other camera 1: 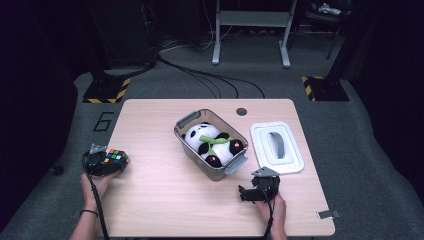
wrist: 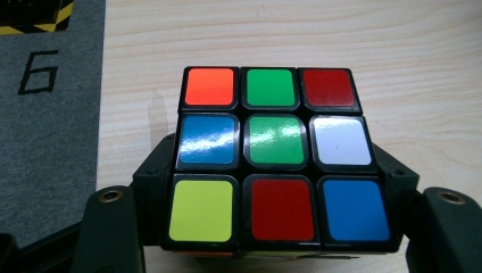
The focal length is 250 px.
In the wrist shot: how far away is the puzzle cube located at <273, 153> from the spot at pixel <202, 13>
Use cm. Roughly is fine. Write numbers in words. Fifteen centimetres
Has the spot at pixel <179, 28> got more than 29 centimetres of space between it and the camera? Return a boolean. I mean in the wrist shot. False
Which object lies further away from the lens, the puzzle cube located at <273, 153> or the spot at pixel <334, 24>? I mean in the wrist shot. The spot at pixel <334, 24>
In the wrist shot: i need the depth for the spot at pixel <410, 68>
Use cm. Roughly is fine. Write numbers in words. Seventeen centimetres
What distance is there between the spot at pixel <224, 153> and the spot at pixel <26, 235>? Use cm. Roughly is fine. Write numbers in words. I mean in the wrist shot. Eighty-five centimetres
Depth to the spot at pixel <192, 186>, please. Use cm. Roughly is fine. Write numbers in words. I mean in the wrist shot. Six centimetres
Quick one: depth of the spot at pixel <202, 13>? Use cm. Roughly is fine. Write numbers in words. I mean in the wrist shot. Eighteen centimetres
